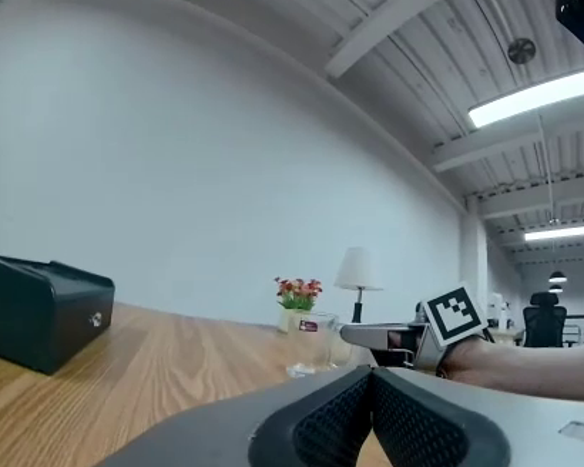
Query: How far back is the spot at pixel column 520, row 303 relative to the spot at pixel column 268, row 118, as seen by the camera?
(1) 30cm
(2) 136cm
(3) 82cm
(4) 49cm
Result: 2
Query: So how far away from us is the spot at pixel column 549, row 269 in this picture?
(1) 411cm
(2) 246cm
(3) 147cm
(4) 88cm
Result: 2
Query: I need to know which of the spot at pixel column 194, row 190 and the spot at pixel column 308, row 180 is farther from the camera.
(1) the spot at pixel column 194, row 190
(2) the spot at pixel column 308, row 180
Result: 2
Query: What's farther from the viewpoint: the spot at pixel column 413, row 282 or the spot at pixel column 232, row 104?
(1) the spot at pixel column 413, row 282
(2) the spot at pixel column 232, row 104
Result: 1
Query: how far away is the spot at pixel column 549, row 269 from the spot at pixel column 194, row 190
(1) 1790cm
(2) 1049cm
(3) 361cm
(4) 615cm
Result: 4
